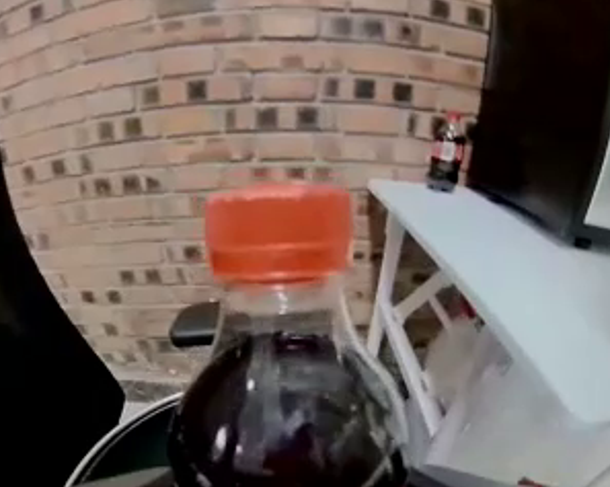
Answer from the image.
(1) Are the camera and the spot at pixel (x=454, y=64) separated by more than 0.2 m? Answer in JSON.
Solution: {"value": true}
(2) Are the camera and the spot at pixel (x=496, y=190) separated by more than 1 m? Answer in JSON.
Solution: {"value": false}
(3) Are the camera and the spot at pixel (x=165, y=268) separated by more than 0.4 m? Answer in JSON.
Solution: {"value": true}
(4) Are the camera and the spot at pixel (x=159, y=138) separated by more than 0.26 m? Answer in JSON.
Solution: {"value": true}
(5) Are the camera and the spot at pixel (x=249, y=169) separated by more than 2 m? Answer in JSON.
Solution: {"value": false}
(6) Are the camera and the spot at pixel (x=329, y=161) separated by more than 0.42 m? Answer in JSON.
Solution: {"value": true}
